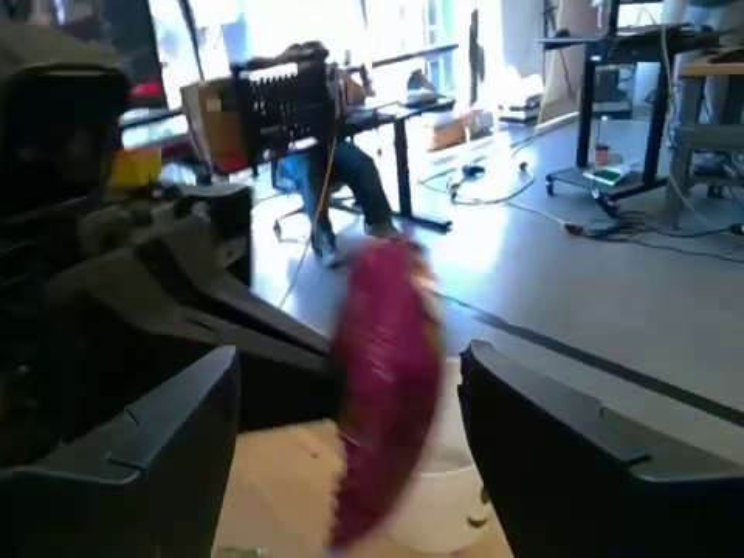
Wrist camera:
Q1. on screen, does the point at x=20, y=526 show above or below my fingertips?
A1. below

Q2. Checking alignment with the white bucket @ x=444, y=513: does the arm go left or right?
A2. right

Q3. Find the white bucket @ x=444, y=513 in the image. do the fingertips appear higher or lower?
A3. higher

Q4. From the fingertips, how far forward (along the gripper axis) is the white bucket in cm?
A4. 21.6

